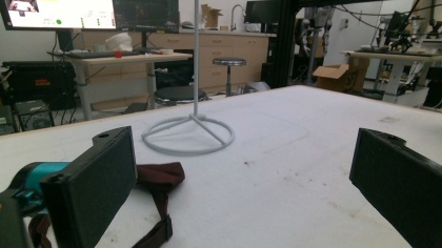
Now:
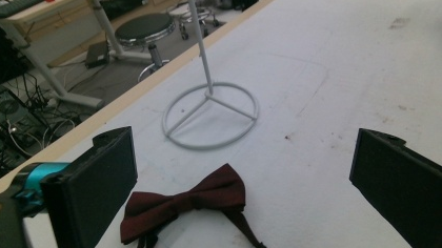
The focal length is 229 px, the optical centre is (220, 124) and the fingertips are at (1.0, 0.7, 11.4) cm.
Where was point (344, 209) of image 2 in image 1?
[271, 224]
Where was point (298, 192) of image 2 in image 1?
[232, 200]
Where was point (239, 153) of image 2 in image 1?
[195, 162]
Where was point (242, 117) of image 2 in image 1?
[215, 141]
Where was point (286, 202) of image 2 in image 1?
[216, 204]
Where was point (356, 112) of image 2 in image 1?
[320, 162]
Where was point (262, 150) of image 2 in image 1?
[218, 165]
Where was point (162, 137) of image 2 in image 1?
[139, 138]
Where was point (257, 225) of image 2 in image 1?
[177, 212]
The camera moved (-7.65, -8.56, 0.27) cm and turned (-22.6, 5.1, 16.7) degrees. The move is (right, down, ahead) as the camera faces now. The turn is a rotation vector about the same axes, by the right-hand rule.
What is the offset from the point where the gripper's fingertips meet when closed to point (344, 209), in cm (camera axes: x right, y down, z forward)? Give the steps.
Same point in image 1: (271, 224)
Lens distortion: small
Corrected for the turn = (271, 224) rotated by (22.6, -5.1, -16.7) degrees = (259, 114)
Shift in y = 114 − 209 = -95 px
Pixels from centre = 114 − 124 = -10 px
Depth = (focal length × move down − pixels from centre × move ahead) ÷ shift = (229 × (-8.56) − (-10) × 0.27) ÷ (-95) = (-1960.24 − (-2.7)) ÷ (-95) = -1957.54 ÷ (-95) = 20.6 cm
Right of the camera ≈ 11.3 cm
Down from the camera ≈ 7.8 cm
From the fingertips = (right, down, depth) − fingertips = (11.3, 7.8, 20.6) − (1.0, 0.7, 11.4) = (10.3, 7.1, 9.2) cm
Between the fingers? no
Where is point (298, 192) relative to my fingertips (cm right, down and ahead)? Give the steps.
Same point in image 1: (232, 200)
Lens distortion: small
Corrected for the turn = (232, 200) rotated by (22.6, -5.1, -16.7) degrees = (219, 105)
Shift in y = 105 − 192 = -87 px
Pixels from centre = 105 − 124 = -19 px
Depth = (focal length × move down − pixels from centre × move ahead) ÷ shift = (229 × (-8.56) − (-19) × 0.27) ÷ (-87) = (-1960.24 − (-5.13)) ÷ (-87) = -1955.11 ÷ (-87) = 22.5 cm
Right of the camera ≈ 7.7 cm
Down from the camera ≈ 6.8 cm
From the fingertips = (right, down, depth) − fingertips = (7.7, 6.8, 22.5) − (1.0, 0.7, 11.4) = (6.7, 6.1, 11.1) cm
Between the fingers? no
